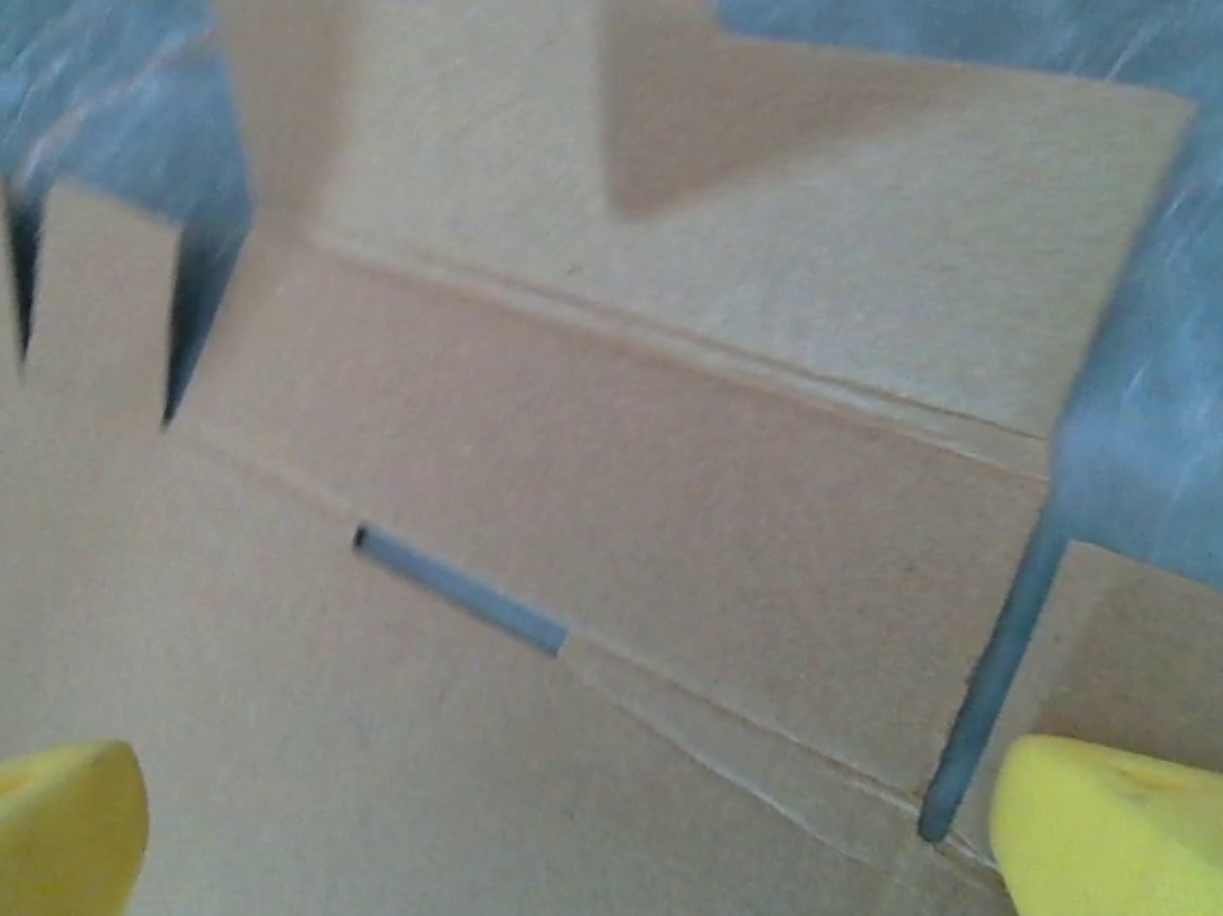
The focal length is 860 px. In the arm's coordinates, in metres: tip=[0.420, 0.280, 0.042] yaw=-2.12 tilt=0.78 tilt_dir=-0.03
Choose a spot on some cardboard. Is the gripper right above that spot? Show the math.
Cardboard: pixel (766, 489)
Going straight down, the gripper lands at: (647, 751)
Gap right in the image ≈ 0.018 m
Gap up in the image ≈ 0.034 m
Image right, in the arm's axes = (cos(yaw), sin(yaw)) = (cos(-2.12), sin(-2.12)) = (-0.522, -0.853)
Image up, in the arm's axes = (-sin(yaw), cos(yaw)) = (0.853, -0.522)
Move = gap right × image right + gap up × image up = 0.018 × (-0.522, -0.853) + 0.034 × (0.853, -0.522) = (0.020, -0.033) m
Target = tip + move = (0.420, 0.280) + (0.020, -0.033) = (0.440, 0.247) m
Length of the move = √(0.020² + (-0.033)²) = 0.039 m
Lined up (within 0.02 m)? 0.039 ≥ 0.02, so no
